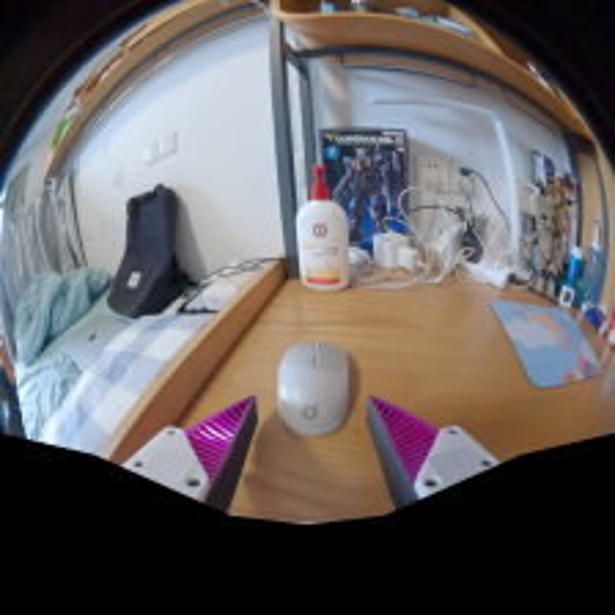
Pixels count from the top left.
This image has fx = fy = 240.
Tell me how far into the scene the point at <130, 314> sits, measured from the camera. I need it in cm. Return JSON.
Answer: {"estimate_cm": 62.8}
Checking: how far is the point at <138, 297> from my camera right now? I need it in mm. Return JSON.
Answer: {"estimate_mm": 634}
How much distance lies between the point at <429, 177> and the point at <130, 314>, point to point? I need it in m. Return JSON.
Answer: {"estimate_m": 0.955}
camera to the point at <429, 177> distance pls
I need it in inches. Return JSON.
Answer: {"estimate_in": 18.3}
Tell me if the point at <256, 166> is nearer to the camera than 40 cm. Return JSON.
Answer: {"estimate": false}
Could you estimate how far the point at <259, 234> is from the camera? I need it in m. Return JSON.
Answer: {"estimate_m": 0.681}
